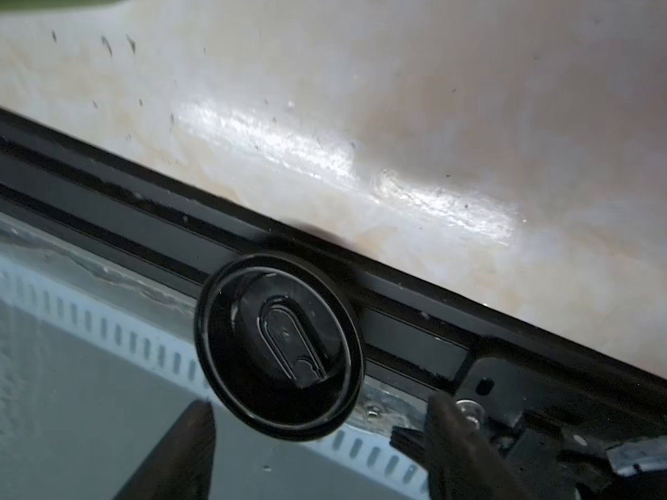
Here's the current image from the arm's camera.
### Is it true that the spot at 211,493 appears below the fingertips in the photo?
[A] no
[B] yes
B

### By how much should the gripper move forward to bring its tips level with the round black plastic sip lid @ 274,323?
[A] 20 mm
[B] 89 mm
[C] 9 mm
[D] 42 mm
B

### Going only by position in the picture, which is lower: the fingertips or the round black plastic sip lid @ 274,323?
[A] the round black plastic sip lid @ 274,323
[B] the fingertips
B

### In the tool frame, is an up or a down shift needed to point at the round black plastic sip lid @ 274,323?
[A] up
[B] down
B

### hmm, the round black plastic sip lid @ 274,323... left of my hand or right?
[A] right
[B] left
B

